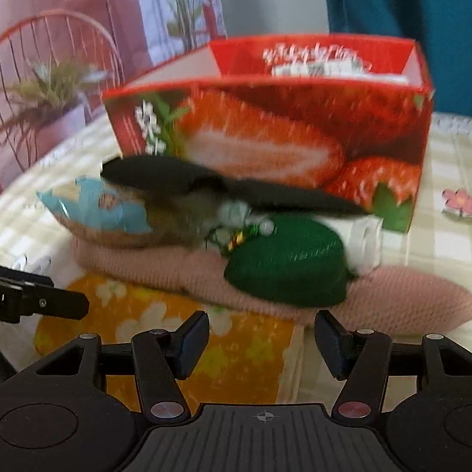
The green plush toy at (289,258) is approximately 0.069 m in width.
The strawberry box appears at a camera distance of 0.202 m.
